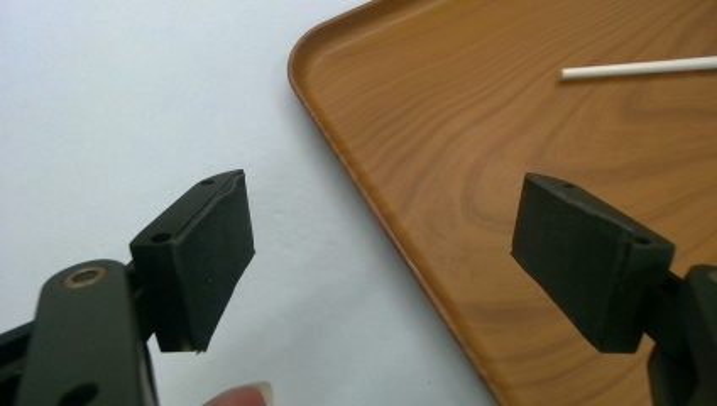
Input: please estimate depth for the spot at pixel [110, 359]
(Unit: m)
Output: ~0.051m.
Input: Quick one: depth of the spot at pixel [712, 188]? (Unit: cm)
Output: ~15.3cm.
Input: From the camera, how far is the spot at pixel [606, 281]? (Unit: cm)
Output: ~7.6cm.
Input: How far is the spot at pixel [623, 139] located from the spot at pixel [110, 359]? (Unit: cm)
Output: ~19.9cm.
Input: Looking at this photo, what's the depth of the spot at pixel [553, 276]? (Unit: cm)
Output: ~9.2cm.
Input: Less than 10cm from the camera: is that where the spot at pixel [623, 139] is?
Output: No.
